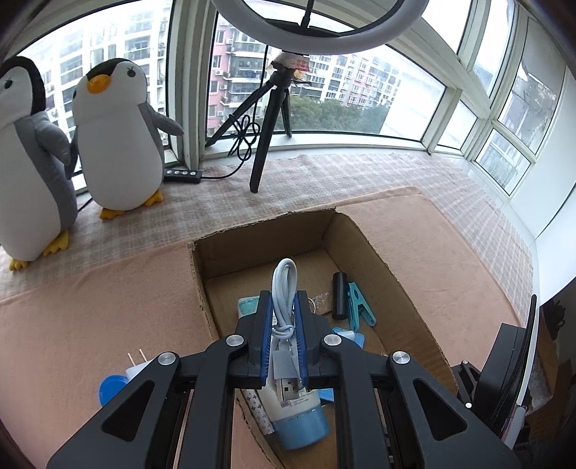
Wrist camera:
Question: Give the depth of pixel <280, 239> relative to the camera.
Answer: 0.229 m

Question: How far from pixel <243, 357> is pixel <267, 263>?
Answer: 0.172 m

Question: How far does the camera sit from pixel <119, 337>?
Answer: 0.153 m

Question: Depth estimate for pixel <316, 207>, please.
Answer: 0.334 m

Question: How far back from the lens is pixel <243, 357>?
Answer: 0.072 m

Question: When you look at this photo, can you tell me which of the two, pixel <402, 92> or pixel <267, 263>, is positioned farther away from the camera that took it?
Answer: pixel <402, 92>

